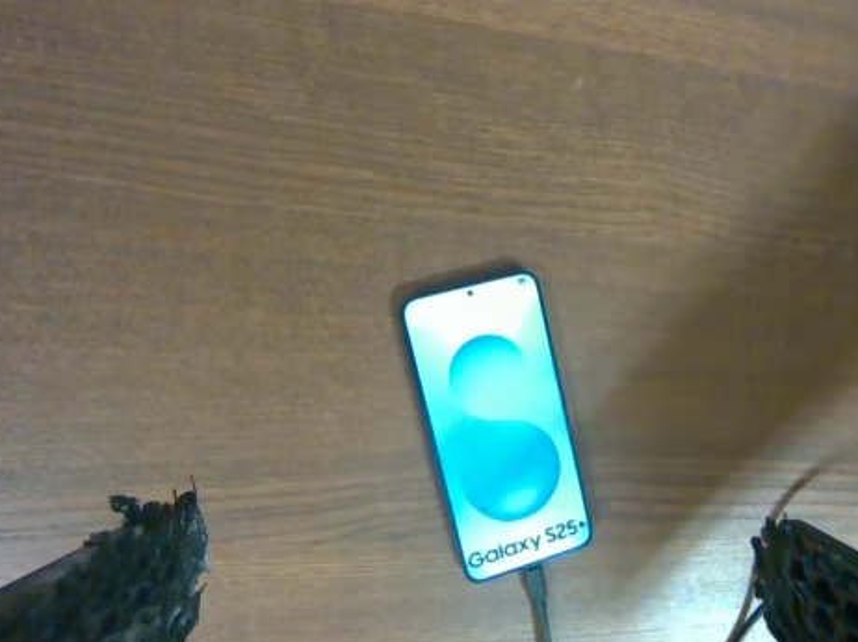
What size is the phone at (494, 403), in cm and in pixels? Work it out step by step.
True size: about 15.7 cm
Edges: (466, 285), (532, 563)
Size in the image = sqrt((532 - 466)^2 + (563 - 285)^2) = 286 px
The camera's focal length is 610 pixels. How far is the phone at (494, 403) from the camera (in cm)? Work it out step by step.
Depth = focal length * true size / size in the image = 610 * 15.7 / 286 = 33.5 cm
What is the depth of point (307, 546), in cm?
30.9
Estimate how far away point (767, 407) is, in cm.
37.7
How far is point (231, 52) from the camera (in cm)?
29.0
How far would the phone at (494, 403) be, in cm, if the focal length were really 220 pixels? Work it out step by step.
Depth = focal length * true size / size in the image = 220 * 15.7 / 286 = 12.1 cm
